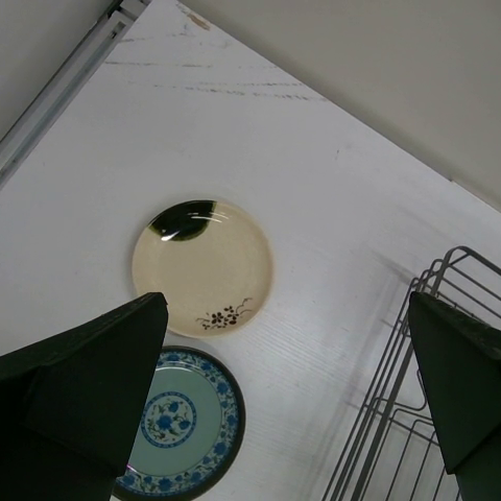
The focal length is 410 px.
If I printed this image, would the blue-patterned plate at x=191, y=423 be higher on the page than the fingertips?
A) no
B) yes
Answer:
A) no
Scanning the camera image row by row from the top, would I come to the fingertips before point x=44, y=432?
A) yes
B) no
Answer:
A) yes
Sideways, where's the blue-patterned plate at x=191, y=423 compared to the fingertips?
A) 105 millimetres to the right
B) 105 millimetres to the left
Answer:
B) 105 millimetres to the left
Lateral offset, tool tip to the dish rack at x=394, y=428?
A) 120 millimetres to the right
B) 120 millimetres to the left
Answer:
A) 120 millimetres to the right
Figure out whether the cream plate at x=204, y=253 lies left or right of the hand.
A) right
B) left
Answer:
B) left
